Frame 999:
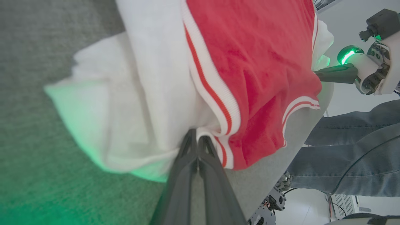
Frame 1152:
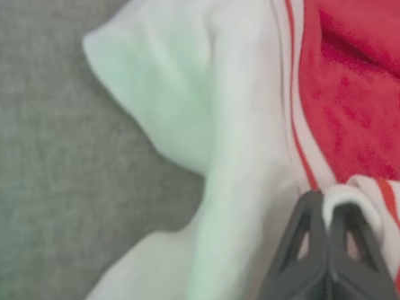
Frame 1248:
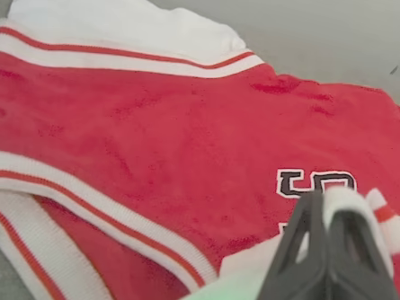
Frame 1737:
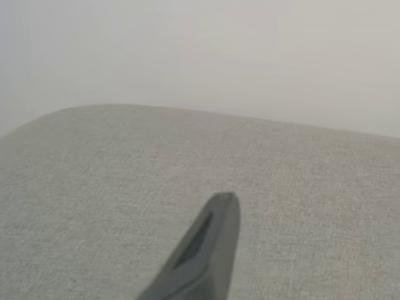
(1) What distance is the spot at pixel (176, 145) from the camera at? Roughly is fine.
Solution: 19 inches
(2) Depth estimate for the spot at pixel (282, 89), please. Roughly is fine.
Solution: 27 inches
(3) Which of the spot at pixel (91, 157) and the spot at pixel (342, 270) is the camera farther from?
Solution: the spot at pixel (91, 157)
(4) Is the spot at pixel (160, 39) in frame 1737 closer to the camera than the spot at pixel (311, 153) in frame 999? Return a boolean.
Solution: false
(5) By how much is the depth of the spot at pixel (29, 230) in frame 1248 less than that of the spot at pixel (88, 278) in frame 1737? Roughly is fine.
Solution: 4 inches
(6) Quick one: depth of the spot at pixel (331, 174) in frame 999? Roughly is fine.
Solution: 19 inches
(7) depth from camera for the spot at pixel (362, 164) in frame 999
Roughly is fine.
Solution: 18 inches
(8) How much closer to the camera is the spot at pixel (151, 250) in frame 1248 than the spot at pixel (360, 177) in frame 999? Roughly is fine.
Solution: 9 inches
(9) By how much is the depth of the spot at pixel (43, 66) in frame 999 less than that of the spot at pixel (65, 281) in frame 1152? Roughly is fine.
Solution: 2 inches
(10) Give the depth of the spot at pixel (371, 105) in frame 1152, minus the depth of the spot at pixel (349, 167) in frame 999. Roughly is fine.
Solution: -11 inches
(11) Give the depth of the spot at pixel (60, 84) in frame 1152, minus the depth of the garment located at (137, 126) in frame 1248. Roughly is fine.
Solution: -6 inches
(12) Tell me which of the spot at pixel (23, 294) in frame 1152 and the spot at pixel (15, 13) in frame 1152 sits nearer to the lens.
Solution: the spot at pixel (23, 294) in frame 1152
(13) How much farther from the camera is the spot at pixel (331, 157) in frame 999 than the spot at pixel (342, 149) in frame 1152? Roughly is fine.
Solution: 14 inches
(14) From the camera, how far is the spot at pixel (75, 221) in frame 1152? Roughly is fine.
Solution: 4 inches
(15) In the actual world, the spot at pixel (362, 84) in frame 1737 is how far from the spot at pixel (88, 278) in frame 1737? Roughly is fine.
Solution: 19 inches
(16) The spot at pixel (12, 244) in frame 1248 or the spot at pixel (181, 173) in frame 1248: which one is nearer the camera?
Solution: the spot at pixel (12, 244) in frame 1248
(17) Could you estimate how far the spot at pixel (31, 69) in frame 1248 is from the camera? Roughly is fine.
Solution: 11 inches
